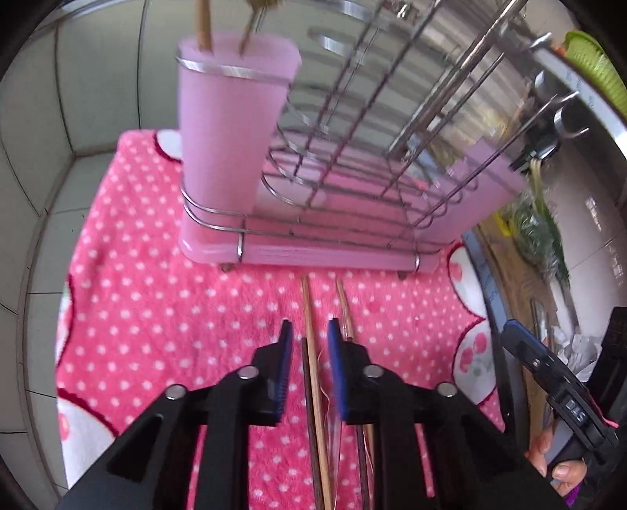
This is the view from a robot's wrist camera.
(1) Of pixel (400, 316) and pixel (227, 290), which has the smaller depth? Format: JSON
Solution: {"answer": "pixel (227, 290)"}
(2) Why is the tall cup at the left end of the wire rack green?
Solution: The tall cup at the left end of the rack is actually pink, not green.
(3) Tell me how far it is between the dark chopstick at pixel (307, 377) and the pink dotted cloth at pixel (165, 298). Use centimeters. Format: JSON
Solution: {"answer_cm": 13.0}
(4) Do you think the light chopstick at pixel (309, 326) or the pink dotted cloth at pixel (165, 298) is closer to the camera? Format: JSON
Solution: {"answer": "pink dotted cloth"}
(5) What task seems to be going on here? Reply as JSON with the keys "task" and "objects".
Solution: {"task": "picking up or sorting chopsticks beside a dish rack", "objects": ["chopsticks", "dish rack", "dotted cloth"]}
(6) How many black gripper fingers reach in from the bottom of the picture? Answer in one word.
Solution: Two
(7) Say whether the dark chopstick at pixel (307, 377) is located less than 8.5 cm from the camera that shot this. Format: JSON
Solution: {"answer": false}
